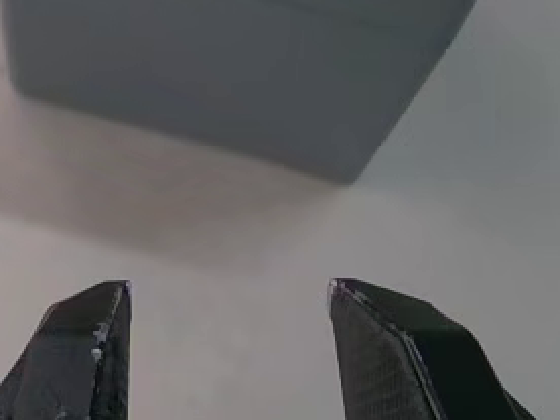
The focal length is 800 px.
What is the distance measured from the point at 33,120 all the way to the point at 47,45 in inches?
0.86

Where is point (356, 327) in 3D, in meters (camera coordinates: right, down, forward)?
(0.008, 0.013, 0.091)

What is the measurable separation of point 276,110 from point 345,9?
0.089 feet

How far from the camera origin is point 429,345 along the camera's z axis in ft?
0.253

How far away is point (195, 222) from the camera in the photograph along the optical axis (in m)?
0.149

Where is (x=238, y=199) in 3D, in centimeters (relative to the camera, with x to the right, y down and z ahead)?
(-0.8, -0.2, 15.4)

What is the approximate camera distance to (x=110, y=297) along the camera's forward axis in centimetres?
8.8

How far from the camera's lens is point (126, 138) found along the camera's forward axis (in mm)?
154

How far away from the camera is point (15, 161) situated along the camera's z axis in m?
0.146

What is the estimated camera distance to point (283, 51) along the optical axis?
0.425 feet

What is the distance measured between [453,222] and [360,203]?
0.72 inches

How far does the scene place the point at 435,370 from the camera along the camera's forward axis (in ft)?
0.243

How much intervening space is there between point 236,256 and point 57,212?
0.034 meters

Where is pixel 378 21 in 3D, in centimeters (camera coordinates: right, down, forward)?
(1.4, -2.7, 12.2)

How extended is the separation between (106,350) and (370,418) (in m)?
0.029

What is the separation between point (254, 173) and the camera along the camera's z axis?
0.158 m

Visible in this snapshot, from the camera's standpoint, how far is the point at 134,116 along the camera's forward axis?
149 millimetres

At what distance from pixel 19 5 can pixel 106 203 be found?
3.9 cm
